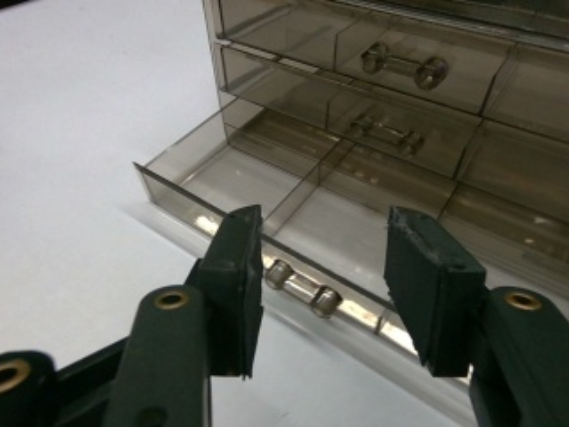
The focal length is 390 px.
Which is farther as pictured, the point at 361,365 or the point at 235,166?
the point at 235,166

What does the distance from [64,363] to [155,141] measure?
6.16 inches

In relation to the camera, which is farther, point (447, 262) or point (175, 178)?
point (175, 178)

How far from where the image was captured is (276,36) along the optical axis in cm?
19.6

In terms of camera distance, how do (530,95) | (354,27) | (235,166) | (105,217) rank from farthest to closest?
(235,166), (105,217), (354,27), (530,95)

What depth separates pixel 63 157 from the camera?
0.264 m

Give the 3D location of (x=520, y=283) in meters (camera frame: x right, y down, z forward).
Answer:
(0.115, 0.034, 0.184)

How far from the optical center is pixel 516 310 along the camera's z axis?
65 mm

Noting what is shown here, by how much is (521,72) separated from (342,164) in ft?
0.391

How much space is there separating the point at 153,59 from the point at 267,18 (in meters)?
0.207

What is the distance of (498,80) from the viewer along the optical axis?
147 mm

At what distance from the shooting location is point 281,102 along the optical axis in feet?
0.717

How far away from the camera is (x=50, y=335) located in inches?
6.91

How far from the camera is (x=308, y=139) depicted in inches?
10.55

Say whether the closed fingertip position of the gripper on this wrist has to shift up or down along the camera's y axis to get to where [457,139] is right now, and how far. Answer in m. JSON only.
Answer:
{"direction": "up", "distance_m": 0.039}

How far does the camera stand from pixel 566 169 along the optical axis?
5.89 inches

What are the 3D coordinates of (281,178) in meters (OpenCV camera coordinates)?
(-0.001, -0.022, 0.243)

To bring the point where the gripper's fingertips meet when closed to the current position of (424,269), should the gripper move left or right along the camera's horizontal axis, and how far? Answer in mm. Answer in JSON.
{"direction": "right", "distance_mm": 17}

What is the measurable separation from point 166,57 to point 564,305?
359mm

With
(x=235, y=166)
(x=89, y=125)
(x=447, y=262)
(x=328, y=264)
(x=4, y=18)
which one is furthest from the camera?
(x=4, y=18)

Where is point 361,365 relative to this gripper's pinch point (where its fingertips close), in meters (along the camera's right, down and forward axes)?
(0.021, 0.058, 0.050)

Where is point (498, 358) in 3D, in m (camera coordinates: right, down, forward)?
(0.035, 0.024, 0.062)

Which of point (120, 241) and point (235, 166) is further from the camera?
point (235, 166)

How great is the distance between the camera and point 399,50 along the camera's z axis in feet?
0.534

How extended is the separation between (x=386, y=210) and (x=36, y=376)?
19.0 cm

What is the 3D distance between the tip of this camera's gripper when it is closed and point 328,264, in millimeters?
88
